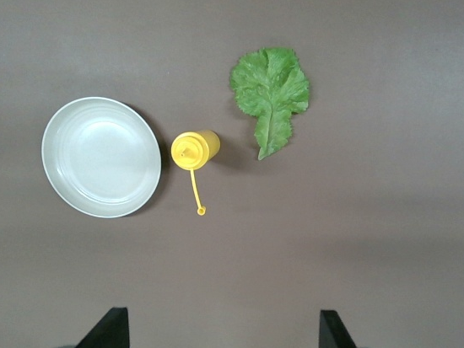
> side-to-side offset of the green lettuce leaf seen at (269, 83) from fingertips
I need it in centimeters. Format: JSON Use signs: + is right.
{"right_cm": 4.6}
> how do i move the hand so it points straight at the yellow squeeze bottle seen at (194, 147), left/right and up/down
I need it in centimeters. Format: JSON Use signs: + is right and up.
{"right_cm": -5.2, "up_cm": 9.5}
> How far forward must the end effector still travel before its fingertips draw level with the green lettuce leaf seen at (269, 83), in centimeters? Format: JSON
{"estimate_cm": 35.9}
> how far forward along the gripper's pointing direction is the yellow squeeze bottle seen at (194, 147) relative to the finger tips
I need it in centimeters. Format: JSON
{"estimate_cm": 24.0}
